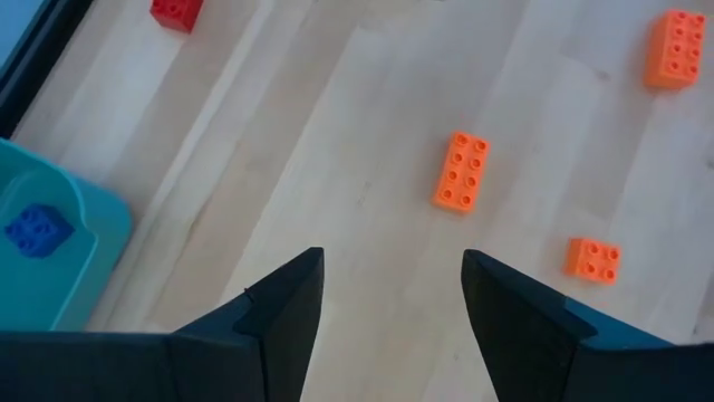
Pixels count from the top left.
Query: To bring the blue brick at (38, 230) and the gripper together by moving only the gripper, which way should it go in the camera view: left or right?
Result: left
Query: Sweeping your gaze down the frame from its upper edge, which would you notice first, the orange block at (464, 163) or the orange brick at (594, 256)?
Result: the orange block
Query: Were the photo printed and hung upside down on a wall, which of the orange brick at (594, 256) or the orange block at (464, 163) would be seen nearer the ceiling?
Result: the orange brick
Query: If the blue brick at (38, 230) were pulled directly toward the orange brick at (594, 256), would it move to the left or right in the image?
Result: right
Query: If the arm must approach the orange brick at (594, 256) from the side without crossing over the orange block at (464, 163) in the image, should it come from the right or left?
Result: right
